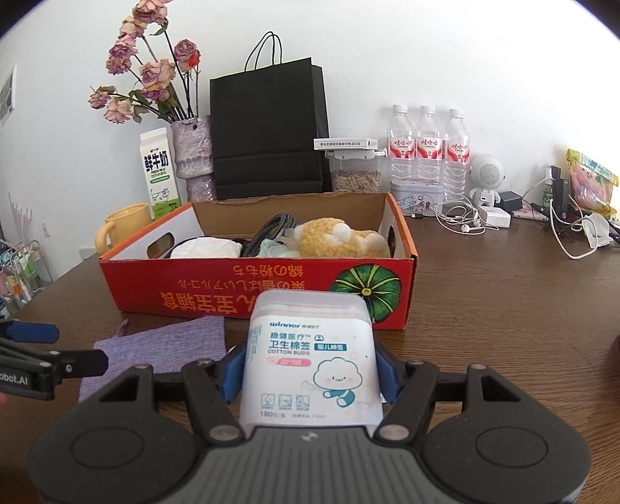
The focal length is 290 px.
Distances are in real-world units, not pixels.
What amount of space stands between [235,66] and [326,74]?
0.238 m

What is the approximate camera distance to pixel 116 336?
24.5 cm

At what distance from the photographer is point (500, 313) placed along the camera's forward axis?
24.9cm

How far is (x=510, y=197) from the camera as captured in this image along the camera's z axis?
0.528 metres

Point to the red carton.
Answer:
(255, 289)

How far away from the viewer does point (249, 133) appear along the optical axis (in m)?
0.554

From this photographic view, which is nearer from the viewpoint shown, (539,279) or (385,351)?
(385,351)

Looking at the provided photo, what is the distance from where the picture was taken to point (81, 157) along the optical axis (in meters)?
0.813

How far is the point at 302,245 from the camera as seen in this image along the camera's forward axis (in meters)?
0.275

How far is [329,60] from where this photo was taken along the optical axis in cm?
52.1

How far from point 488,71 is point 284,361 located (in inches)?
28.86

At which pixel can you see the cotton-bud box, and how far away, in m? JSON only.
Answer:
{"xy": [312, 358], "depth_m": 0.108}

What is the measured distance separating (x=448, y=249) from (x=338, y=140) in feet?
0.864

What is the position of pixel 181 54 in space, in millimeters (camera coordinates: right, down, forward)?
(-263, -459, 407)

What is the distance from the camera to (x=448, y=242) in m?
0.408

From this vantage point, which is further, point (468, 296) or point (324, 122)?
point (324, 122)

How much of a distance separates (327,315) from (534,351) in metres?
0.213

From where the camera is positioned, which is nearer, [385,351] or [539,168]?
[385,351]

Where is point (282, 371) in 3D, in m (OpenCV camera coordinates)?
(-0.011, 0.034, 0.104)
